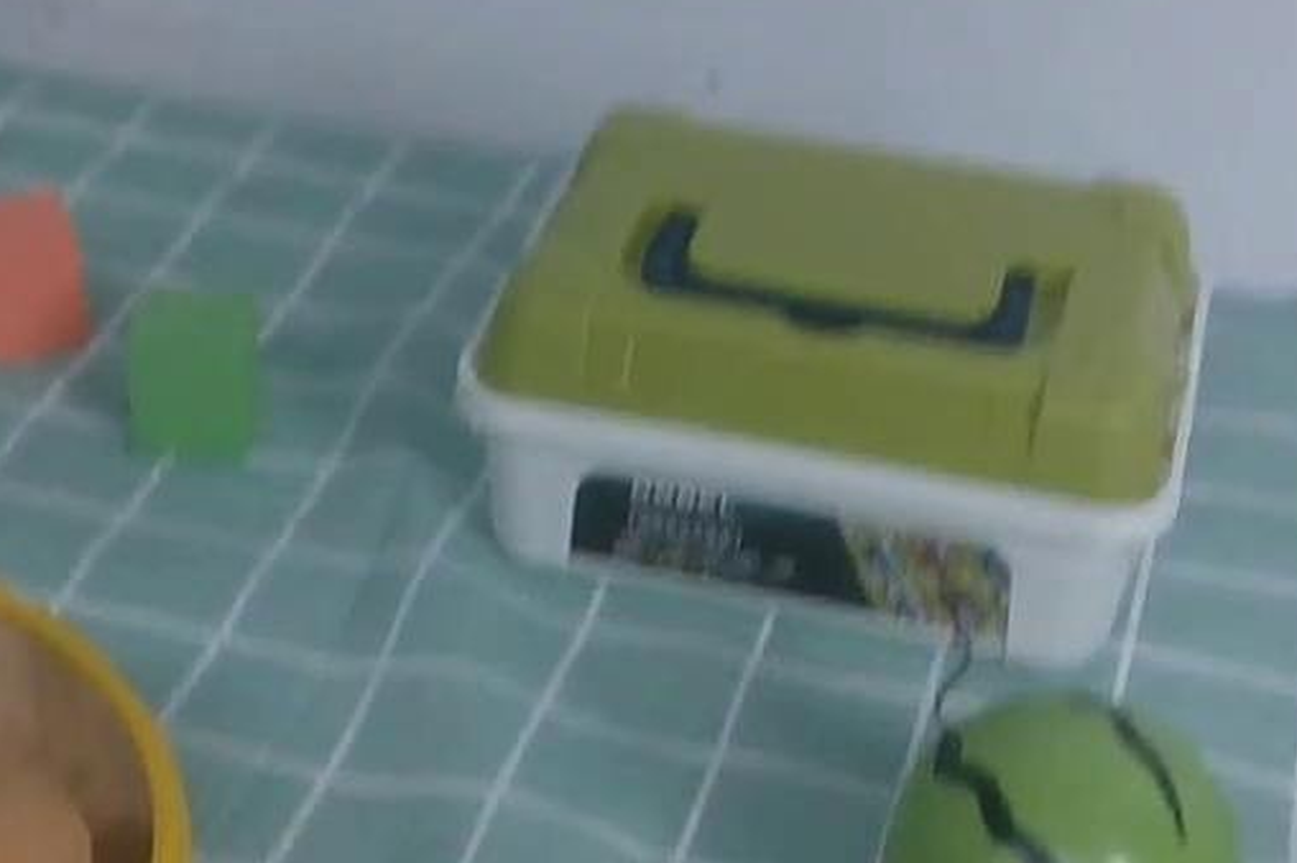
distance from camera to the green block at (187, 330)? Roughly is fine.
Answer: roughly 69cm
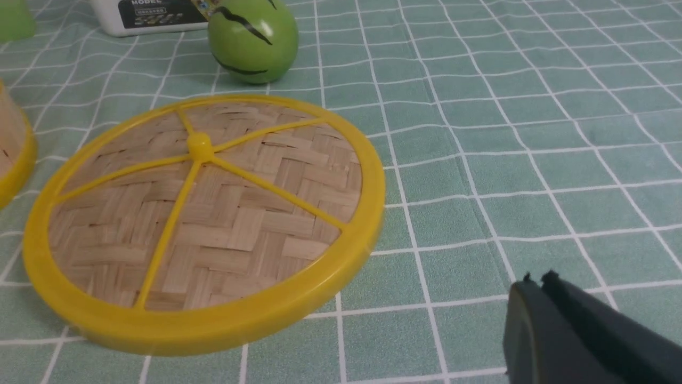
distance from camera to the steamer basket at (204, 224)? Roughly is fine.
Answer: roughly 27cm
